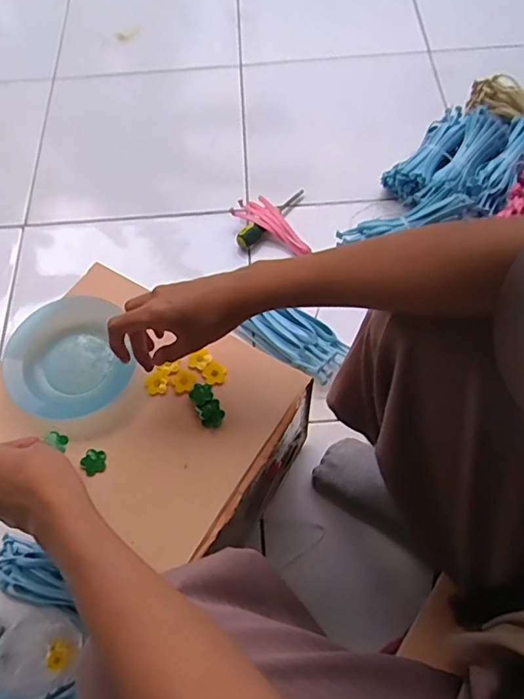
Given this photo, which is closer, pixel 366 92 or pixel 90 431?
pixel 90 431

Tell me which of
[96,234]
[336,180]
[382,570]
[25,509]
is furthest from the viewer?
[336,180]

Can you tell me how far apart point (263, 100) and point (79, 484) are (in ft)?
3.653

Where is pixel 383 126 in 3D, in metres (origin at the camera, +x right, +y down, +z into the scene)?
(0.277, -0.506, 1.200)

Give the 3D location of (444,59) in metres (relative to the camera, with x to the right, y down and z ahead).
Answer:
(0.355, -0.563, 1.028)

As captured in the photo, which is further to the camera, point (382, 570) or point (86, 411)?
point (382, 570)

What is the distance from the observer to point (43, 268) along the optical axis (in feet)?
2.811

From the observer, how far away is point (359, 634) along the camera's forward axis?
619 millimetres

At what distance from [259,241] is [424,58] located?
1.745ft

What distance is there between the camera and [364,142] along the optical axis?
1263 millimetres

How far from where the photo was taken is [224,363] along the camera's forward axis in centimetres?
51.7

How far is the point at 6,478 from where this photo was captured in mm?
357

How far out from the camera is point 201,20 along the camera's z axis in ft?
3.994

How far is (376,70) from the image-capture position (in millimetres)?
1072

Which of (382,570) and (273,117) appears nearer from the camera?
(382,570)

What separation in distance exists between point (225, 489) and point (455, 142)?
726 mm

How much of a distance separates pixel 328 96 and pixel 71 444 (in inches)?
39.16

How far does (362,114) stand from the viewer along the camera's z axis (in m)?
1.185

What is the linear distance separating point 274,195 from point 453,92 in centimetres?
56.7

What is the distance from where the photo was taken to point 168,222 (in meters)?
0.871

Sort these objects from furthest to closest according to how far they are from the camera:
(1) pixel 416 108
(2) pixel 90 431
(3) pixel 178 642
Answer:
(1) pixel 416 108, (2) pixel 90 431, (3) pixel 178 642

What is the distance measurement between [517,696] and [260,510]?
14.18 inches

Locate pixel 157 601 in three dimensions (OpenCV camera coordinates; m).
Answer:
(-0.057, 0.136, 0.277)
